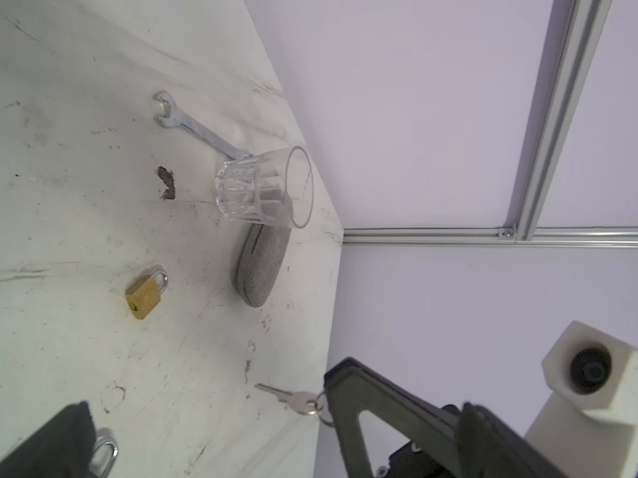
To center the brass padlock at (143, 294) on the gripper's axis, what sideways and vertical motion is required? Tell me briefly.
It's 4.2 inches to the left and 3.9 inches down.
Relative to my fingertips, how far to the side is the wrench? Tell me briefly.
Probably 3.7 inches to the left.
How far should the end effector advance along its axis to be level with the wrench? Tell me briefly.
About 11.2 inches along the axis.
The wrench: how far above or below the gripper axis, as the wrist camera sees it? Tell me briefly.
Jog 0.4 inches up.
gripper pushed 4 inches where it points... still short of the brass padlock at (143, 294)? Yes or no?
Yes
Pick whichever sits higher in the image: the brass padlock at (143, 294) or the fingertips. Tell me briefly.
In the image, the brass padlock at (143, 294) appears higher than the fingertips.
